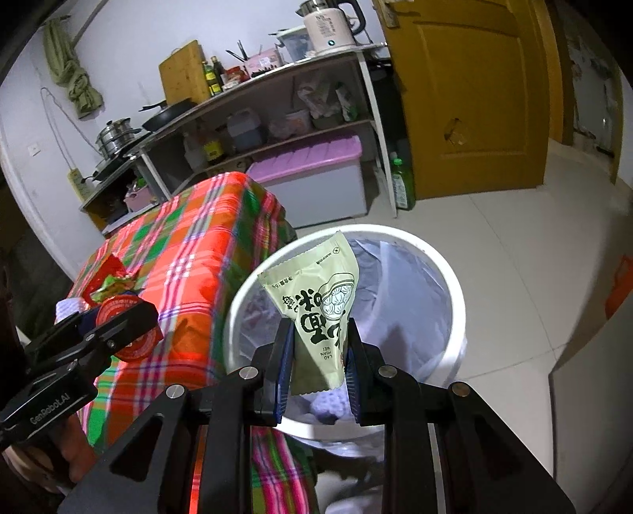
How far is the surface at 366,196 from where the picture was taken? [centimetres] 120.4 cm
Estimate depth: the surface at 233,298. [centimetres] 27.6 cm
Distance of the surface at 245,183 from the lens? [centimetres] 46.8 cm
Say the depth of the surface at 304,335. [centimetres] 11.4 cm
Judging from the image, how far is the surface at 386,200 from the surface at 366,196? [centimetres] 11.4 cm
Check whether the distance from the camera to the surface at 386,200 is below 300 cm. yes
